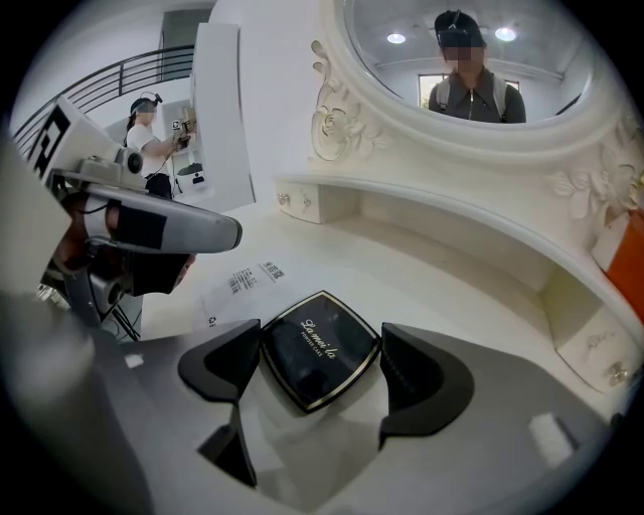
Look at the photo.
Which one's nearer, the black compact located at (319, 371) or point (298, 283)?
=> black compact located at (319, 371)
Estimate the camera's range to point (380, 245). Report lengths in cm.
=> 21.3
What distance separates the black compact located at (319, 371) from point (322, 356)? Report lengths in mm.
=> 9
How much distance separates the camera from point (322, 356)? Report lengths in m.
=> 0.081
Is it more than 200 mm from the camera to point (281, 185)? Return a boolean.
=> True
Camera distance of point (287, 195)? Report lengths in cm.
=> 29.6
